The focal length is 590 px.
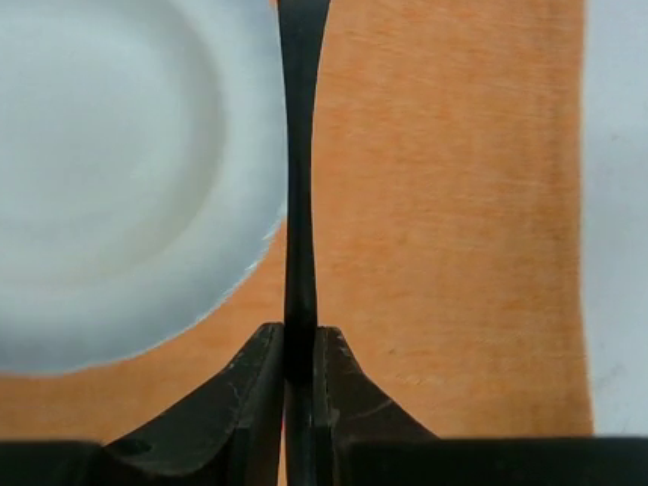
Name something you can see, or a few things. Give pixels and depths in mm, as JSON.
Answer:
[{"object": "orange placemat", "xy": [450, 204], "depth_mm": 291}, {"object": "dark utensil", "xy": [301, 129], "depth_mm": 141}, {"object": "plate", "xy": [41, 129], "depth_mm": 225}]

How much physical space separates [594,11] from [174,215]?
10.31 inches

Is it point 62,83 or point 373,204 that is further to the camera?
point 373,204

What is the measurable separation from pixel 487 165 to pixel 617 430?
176mm

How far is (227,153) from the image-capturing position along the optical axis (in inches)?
9.02

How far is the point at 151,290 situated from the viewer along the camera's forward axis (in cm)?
21.5

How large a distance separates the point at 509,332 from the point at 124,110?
0.207 metres

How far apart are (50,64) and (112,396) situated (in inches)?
5.14

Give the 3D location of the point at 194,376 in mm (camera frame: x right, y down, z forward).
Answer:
(-55, 56, 247)

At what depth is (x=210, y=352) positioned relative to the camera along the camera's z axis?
0.250 meters

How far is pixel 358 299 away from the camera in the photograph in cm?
27.4

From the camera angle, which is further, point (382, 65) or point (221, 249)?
point (382, 65)

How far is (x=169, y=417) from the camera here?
86 mm

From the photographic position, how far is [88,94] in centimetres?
23.1

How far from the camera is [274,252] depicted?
26.1cm

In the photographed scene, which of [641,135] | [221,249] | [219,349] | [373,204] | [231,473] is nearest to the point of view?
[231,473]

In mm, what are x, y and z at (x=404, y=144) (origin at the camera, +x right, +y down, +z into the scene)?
(38, -47, 283)

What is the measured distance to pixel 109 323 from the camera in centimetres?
20.8
